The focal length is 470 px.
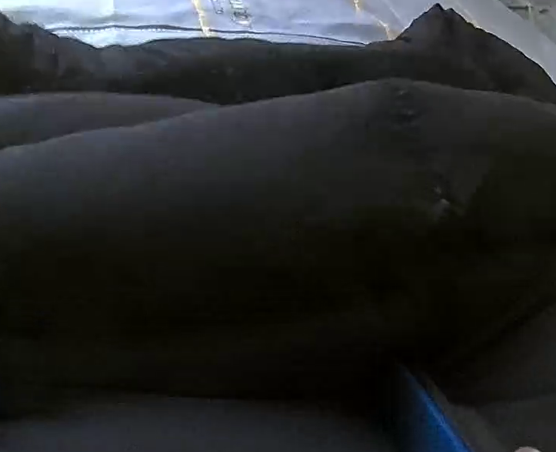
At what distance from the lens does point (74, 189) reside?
0.082 meters

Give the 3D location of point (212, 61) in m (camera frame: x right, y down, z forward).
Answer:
(-0.024, -0.066, 0.181)

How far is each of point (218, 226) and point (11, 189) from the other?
41 millimetres

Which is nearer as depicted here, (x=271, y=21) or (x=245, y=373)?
(x=245, y=373)

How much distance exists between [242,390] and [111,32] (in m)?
0.239

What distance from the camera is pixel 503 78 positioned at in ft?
0.811

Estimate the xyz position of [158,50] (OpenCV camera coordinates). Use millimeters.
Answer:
(-47, -72, 179)

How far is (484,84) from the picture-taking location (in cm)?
24.2

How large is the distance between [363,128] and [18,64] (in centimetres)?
12.1

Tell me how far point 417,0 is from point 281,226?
42.9 cm

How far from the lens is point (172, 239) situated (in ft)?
0.279

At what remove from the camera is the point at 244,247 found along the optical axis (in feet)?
0.288

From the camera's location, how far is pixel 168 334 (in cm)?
9.3

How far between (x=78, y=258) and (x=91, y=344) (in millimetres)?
20

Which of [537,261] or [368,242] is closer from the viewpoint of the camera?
[368,242]

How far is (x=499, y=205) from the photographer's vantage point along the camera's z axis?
0.347 feet

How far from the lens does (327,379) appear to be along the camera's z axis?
10.6 cm

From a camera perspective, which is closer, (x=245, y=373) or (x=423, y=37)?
(x=245, y=373)

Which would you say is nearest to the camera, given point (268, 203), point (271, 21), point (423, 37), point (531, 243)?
point (268, 203)

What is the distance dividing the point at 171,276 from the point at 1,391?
0.051m

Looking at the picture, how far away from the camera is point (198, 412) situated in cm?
9.7

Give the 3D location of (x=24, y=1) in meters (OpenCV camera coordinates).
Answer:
(-0.158, -0.149, 0.251)

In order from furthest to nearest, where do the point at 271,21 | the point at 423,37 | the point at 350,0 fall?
1. the point at 350,0
2. the point at 271,21
3. the point at 423,37
